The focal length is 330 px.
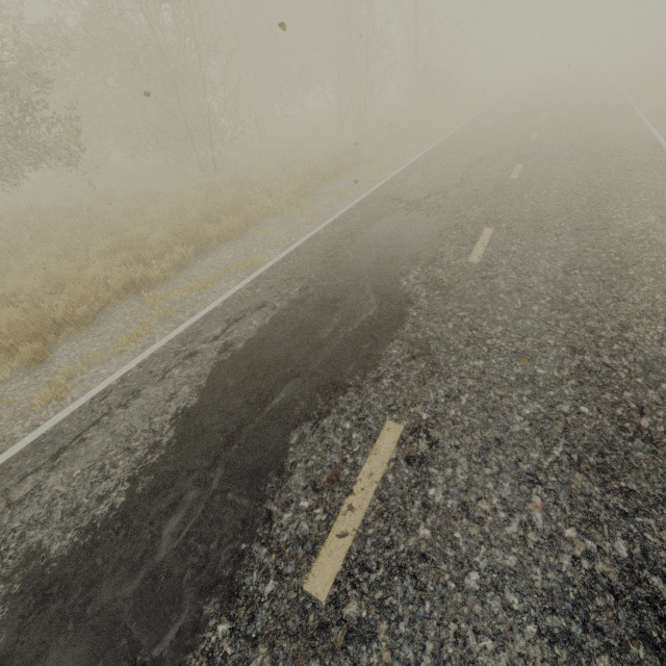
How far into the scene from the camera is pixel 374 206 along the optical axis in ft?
27.7

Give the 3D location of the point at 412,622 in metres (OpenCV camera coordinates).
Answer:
(0.49, 1.77, 2.03)

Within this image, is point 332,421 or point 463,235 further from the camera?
point 463,235

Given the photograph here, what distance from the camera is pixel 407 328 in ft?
14.1

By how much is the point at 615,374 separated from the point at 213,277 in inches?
255

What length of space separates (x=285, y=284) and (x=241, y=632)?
455 cm

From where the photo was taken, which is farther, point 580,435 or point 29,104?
point 29,104

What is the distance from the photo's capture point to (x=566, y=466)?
2.68 metres

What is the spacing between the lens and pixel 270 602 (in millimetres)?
2191

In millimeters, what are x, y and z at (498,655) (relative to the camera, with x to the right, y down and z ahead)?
(941, 1827, 1889)

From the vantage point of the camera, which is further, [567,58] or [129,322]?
[567,58]

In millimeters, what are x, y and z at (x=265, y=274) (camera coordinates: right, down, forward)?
(-1256, -1100, 6230)

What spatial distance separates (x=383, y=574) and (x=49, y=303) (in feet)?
22.0

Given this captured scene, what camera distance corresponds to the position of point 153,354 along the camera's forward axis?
15.4 feet

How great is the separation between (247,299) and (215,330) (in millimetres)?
876

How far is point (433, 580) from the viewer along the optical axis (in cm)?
219

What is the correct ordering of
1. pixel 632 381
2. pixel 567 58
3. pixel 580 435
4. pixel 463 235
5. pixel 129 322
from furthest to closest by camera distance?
pixel 567 58 → pixel 463 235 → pixel 129 322 → pixel 632 381 → pixel 580 435

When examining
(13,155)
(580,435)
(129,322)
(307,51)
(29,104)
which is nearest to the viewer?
(580,435)

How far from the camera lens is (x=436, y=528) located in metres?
2.43

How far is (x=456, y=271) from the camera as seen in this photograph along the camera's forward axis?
208 inches
